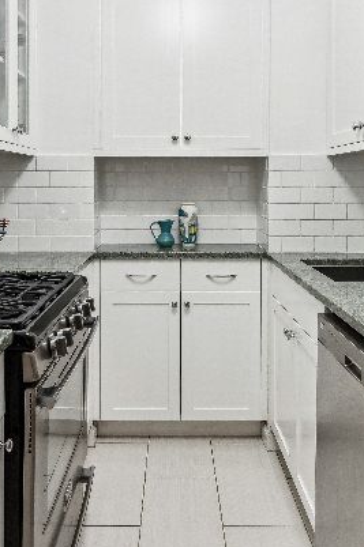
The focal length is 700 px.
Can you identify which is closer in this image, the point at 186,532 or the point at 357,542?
the point at 357,542

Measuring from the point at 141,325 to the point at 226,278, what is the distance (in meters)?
0.48

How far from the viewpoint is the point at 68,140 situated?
362 centimetres

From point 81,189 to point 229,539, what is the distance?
189 centimetres

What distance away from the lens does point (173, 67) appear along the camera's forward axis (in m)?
3.55

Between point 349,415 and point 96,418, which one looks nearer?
point 349,415

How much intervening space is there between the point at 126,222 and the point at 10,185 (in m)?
0.70

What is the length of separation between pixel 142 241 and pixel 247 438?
4.01ft

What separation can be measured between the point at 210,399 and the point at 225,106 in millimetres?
1484

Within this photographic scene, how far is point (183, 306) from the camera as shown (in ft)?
11.5

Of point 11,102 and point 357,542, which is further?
point 11,102

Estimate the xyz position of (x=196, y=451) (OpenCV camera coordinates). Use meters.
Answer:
(0.07, 0.83, 3.44)

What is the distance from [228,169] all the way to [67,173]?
93cm

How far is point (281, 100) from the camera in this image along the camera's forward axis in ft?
11.7

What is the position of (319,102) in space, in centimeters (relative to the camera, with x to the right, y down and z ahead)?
(71, -89, 357)

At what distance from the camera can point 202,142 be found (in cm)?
361

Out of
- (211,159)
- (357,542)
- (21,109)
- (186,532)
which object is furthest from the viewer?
(211,159)

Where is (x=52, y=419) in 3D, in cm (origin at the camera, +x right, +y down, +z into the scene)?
(-33, 37, 186)

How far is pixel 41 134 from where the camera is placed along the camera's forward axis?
11.9 feet

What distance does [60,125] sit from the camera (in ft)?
11.8

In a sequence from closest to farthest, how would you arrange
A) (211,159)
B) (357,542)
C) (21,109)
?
(357,542) → (21,109) → (211,159)

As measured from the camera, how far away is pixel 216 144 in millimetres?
3615

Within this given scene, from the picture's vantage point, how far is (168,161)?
3957 mm
